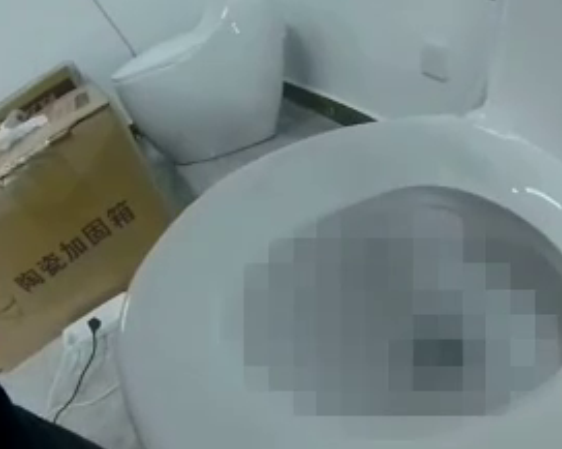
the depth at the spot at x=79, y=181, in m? 0.612 meters
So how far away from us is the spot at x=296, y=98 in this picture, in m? 1.526 meters
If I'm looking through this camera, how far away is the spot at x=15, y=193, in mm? 539 millimeters
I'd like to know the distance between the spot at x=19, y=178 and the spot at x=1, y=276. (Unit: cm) 23.4 centimeters
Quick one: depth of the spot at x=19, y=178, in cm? 53.8 centimeters
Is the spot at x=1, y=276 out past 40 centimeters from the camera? yes
